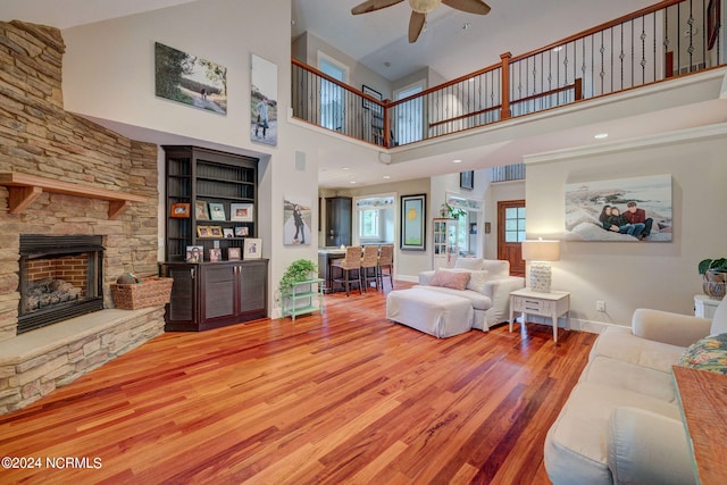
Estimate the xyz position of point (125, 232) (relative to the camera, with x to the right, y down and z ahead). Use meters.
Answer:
(-2.91, -0.12, 3.82)

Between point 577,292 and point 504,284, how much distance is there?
0.87m

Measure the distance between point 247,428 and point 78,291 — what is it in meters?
2.81

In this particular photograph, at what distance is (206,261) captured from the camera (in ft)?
13.9

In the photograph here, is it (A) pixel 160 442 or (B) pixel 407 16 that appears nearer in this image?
(A) pixel 160 442

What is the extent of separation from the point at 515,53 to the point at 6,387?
9.43 meters

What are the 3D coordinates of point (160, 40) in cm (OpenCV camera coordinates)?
(-222, -222, 342)

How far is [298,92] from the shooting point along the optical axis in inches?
243

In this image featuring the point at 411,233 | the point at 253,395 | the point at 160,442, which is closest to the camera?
the point at 160,442

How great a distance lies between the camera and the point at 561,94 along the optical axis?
7816mm

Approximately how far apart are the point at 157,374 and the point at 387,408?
207cm

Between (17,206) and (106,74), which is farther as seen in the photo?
(106,74)

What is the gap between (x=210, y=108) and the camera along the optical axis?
3.82m

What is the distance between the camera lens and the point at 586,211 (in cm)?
388

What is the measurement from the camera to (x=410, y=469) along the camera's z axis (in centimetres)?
165

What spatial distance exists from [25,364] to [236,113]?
10.6 feet

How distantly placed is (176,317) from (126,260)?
36.0 inches

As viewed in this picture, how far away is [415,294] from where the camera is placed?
417cm

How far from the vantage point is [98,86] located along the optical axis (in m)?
3.08

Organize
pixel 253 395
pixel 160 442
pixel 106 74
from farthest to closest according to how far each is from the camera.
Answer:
pixel 106 74
pixel 253 395
pixel 160 442

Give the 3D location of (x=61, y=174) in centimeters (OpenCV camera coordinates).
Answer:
(-295, -67, 305)

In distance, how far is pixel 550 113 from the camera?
4090 millimetres

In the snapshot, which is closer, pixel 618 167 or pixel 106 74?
pixel 106 74
